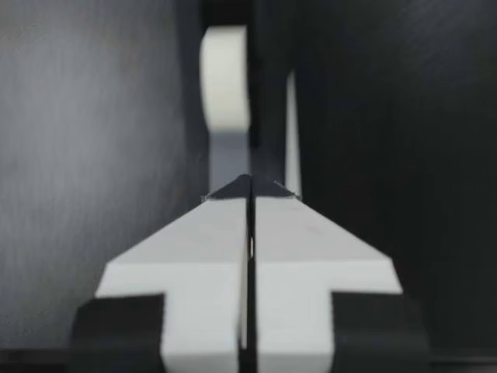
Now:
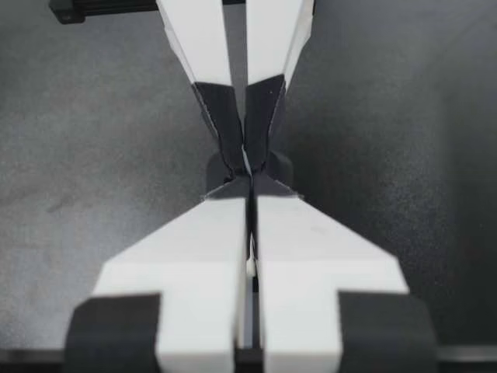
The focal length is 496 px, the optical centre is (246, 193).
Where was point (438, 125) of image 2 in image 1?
out of view
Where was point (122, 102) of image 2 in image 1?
out of view
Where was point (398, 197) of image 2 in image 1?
[417, 19]
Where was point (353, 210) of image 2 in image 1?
[358, 40]
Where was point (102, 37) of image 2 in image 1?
out of view
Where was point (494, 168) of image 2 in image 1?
out of view
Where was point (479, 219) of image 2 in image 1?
out of view
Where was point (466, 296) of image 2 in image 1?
[492, 144]
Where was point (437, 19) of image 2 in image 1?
out of view
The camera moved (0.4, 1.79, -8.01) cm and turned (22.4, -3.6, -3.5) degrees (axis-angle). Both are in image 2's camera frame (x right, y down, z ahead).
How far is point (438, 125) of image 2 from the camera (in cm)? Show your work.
Same point in image 1: out of view, so can't triangulate
Depth by eye ≈ 39.2 cm
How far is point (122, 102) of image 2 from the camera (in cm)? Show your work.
Same point in image 1: out of view, so can't triangulate
Depth by eye ≈ 44.7 cm
